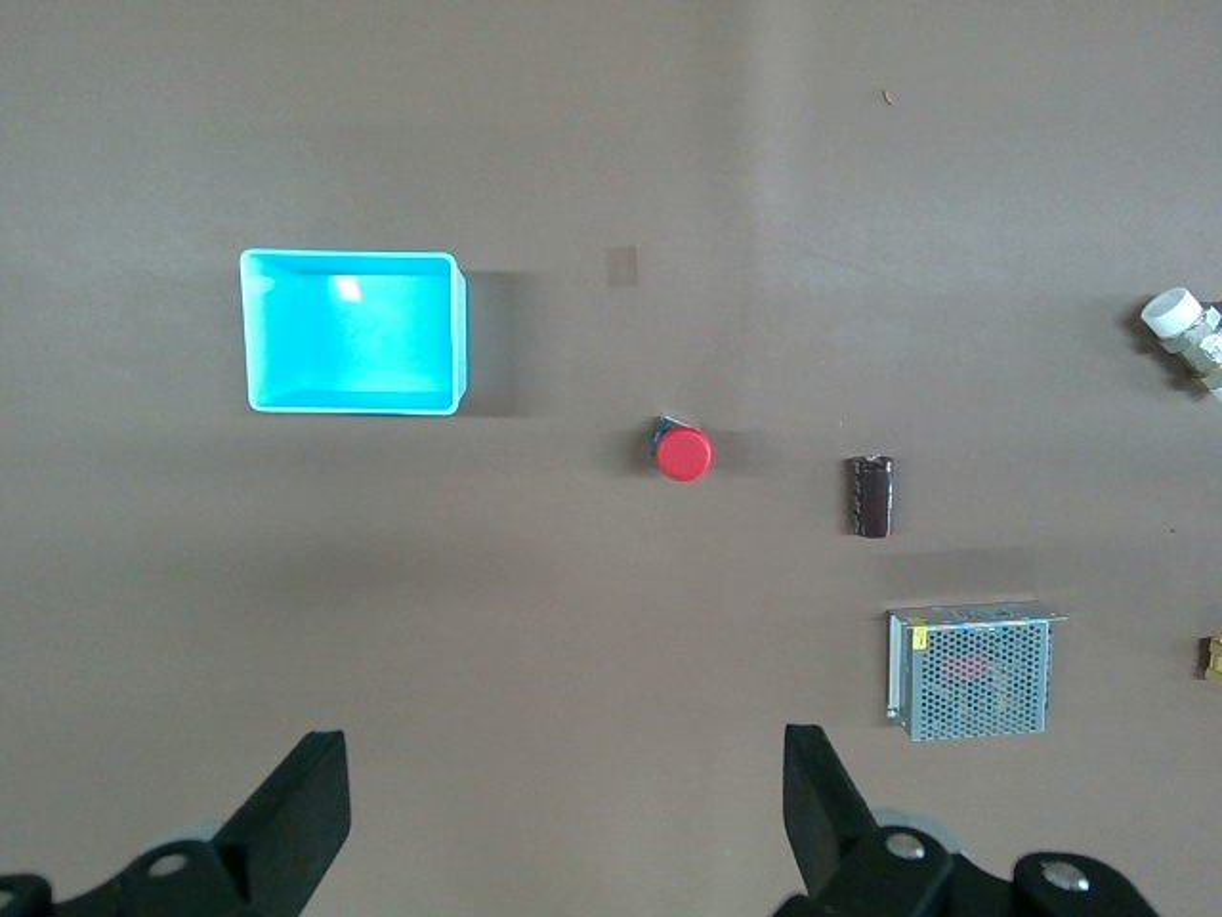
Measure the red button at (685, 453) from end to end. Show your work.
True span ≈ 3.8 cm
Opposite edges: (655, 453), (711, 453)
Span in the image = 711 − 655 = 56 px
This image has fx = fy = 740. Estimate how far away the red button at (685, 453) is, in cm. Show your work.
Distance from the camera = focal length × true span ÷ span in the image = 740 × 3.8 ÷ 56 = 50.2 cm
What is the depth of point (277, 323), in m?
0.54
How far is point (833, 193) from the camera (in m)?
0.56
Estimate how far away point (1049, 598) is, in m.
0.61
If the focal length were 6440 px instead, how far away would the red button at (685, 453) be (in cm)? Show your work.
Distance from the camera = focal length × true span ÷ span in the image = 6440 × 3.8 ÷ 56 = 437.0 cm
